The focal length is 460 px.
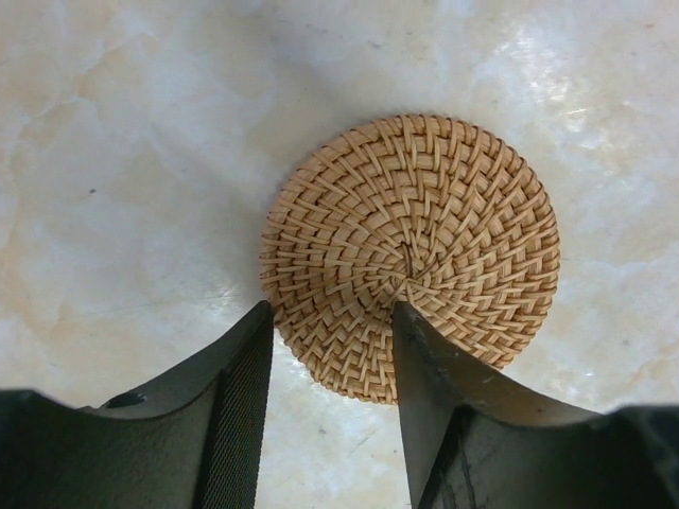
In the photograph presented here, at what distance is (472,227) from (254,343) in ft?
0.256

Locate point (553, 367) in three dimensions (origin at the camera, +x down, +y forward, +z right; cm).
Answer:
(4.1, 16.8, 7.8)

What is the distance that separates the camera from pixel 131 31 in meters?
0.128

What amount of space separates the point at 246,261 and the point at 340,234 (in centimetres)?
3.3

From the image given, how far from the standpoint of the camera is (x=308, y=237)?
146 millimetres

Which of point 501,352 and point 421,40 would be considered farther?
point 501,352

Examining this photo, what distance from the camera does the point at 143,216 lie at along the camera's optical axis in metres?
0.145

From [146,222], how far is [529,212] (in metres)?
0.122

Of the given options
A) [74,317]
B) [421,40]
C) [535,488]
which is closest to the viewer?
[535,488]

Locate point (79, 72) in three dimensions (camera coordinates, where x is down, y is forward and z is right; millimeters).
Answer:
(-53, 131, -76)

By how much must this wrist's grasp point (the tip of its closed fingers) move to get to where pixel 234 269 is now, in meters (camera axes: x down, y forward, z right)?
(-0.014, 0.003, -0.033)

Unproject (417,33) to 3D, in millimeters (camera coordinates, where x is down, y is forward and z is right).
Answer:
(-64, 131, 22)

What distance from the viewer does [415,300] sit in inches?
6.00

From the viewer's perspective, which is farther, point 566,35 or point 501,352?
point 501,352

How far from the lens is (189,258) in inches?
5.91

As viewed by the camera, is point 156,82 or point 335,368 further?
point 335,368

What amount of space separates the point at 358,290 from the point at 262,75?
0.072m

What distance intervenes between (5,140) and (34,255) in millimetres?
37

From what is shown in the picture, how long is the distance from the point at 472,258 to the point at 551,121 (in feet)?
0.158

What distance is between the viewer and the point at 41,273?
150mm

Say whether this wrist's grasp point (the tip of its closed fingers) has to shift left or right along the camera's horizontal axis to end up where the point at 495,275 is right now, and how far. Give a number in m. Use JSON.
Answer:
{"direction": "right", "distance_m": 0.053}

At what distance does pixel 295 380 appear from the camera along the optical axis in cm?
16.6

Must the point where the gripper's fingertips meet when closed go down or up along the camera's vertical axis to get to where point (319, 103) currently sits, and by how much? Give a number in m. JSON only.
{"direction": "up", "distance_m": 0.064}

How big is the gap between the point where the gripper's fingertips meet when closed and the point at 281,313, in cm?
1.8

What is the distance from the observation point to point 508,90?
137 mm

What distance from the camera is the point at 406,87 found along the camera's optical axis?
0.446ft

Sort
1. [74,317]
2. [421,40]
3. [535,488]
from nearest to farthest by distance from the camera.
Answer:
[535,488] < [421,40] < [74,317]
